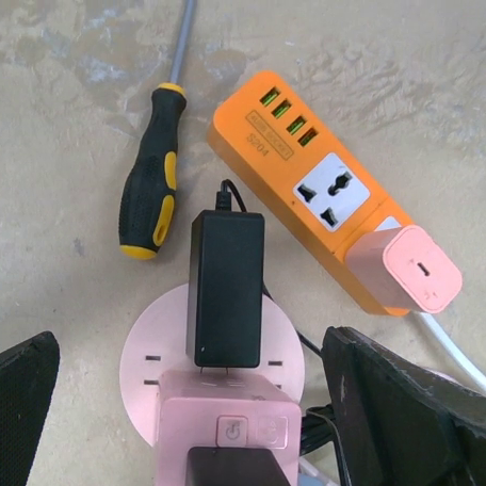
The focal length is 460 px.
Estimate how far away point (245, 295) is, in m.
0.20
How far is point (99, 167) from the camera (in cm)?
27.2
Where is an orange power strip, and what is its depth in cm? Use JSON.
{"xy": [296, 160], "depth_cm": 25.6}
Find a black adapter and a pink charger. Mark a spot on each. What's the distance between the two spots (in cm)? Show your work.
Black adapter: at (228, 288), depth ≈ 20.4 cm
Pink charger: at (405, 269), depth ≈ 21.5 cm
Difference across the image ≈ 8.4 cm
Depth difference = 21.5 - 20.4 = 1.1 cm
Straight-line distance = √(difference across the image² + depth difference²) = √(8.4² + 1.1²) = 8.5 cm
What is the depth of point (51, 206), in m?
0.27
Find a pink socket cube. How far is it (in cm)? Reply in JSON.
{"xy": [228, 421], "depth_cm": 18.4}
